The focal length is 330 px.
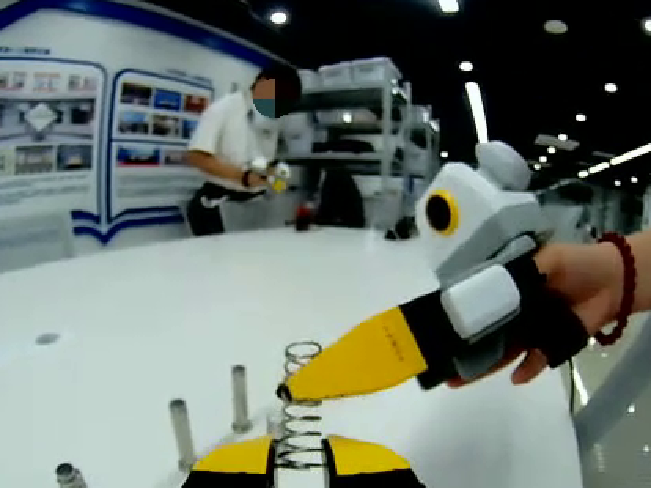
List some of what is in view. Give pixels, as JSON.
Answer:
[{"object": "spring", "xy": [301, 425]}]

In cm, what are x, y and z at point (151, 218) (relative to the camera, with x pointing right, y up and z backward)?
(-129.7, 22.2, -226.8)

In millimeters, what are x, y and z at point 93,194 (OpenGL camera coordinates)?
(-1516, 374, -1809)

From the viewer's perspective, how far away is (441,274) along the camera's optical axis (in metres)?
0.207

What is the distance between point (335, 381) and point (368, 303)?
1.592ft

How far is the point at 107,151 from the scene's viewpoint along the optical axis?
1.851 m

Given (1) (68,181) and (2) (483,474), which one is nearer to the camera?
(2) (483,474)

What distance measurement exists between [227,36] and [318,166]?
5.077ft

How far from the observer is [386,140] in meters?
2.206

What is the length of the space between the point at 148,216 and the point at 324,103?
1743 millimetres

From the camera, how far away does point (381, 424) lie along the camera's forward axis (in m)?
0.254

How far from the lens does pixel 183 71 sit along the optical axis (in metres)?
2.284

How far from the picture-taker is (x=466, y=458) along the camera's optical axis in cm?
20.6

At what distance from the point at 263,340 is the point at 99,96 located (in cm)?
223.1

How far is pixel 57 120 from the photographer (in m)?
1.474

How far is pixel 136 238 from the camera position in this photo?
216.4cm

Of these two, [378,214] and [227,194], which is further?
[378,214]

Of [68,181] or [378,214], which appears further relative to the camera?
[378,214]
